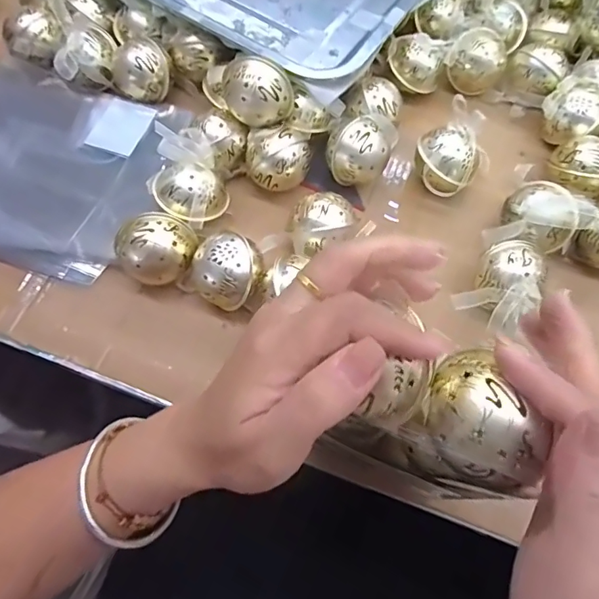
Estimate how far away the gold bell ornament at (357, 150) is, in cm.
41.3
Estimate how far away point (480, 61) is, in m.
0.448
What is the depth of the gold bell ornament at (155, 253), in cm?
36.5
